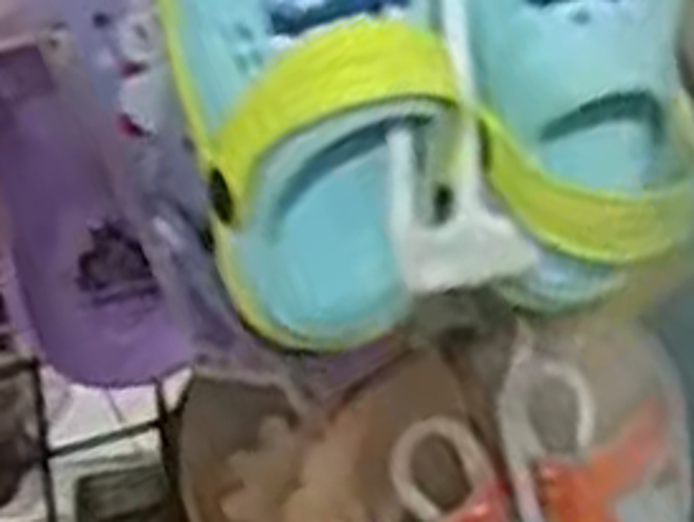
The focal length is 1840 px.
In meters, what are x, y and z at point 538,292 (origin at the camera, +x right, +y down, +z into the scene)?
(0.047, 0.008, 0.455)

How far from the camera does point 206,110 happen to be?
1.379 ft

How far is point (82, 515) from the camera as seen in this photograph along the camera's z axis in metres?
0.773

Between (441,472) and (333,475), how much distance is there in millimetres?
41

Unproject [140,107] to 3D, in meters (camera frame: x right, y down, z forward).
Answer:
(-0.051, -0.038, 0.460)

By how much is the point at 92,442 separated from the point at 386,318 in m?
0.319

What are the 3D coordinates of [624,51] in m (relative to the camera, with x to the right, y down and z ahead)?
(0.066, -0.049, 0.437)

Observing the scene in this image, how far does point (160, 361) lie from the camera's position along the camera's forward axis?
0.550 metres

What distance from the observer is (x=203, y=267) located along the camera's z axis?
0.476 metres

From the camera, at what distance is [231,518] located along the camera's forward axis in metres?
0.687

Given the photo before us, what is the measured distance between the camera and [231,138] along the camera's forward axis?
0.410 metres

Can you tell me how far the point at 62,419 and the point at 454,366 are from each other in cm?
18.4

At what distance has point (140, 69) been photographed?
0.465 meters

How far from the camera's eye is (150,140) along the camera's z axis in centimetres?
46.2

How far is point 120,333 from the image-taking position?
55.9cm

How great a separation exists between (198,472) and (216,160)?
310mm

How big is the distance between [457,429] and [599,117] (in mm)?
224

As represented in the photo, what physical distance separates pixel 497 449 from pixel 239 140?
0.256 metres
